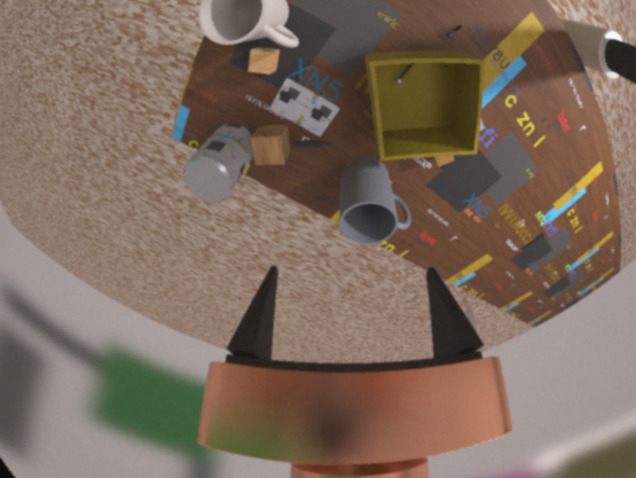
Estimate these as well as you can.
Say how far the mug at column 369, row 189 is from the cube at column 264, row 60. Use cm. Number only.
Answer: 21
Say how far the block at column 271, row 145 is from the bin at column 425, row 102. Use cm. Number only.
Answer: 22
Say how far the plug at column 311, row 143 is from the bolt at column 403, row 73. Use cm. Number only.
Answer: 17
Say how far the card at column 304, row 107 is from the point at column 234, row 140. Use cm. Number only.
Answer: 11
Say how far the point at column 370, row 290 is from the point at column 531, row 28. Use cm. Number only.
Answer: 207
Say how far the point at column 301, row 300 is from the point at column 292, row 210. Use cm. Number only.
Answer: 111
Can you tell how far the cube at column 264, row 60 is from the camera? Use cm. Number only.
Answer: 25
